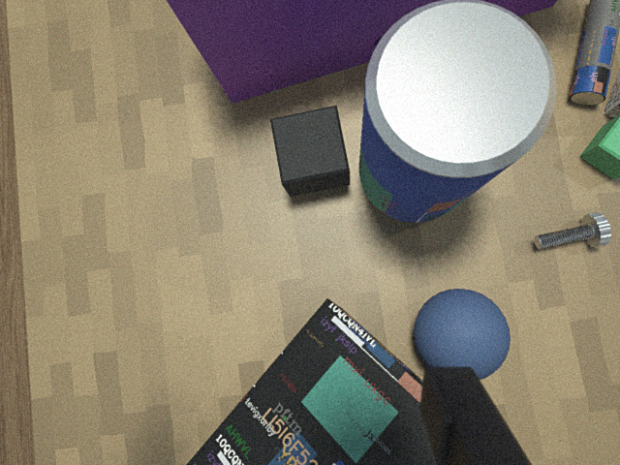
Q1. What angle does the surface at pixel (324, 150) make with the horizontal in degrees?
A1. 0°

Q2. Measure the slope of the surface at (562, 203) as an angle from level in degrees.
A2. 0°

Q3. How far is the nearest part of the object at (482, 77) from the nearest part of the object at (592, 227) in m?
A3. 0.04m

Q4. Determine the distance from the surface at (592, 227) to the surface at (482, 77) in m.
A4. 0.14m

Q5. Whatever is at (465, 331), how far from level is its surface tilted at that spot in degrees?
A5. 11°

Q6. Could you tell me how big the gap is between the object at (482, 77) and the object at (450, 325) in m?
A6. 0.04m

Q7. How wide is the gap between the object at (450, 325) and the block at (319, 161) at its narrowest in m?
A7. 0.08m

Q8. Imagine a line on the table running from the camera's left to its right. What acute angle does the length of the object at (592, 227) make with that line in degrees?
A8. 12°

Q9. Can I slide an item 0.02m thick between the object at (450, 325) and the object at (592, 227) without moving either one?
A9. yes

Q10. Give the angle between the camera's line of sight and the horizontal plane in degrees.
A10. 82°

